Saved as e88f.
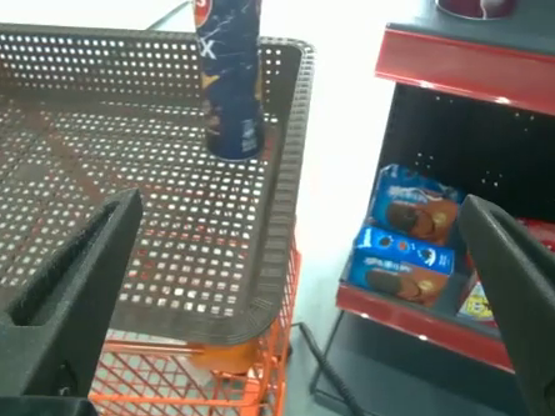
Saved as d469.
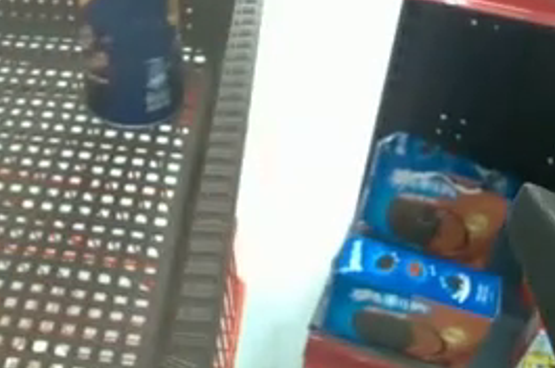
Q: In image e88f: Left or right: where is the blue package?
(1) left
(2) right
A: 2
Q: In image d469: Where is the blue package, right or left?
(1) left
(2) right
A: 2
